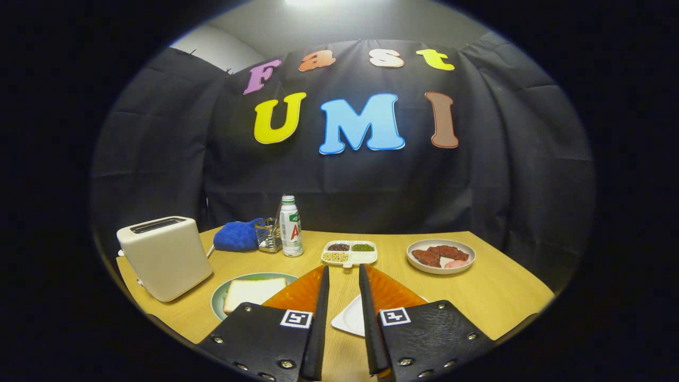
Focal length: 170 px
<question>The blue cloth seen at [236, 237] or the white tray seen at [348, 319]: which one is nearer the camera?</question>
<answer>the white tray</answer>
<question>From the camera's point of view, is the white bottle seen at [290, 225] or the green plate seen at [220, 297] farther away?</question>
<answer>the white bottle</answer>
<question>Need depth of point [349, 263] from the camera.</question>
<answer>~16.5 inches</answer>
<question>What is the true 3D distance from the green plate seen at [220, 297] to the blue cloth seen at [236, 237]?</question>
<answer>~11.9 inches</answer>
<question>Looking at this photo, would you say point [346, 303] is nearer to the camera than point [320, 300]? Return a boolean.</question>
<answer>false</answer>
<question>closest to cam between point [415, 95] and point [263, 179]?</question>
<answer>point [415, 95]</answer>
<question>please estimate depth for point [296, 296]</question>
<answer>~3.5 inches</answer>
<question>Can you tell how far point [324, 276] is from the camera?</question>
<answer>~4.8 inches</answer>
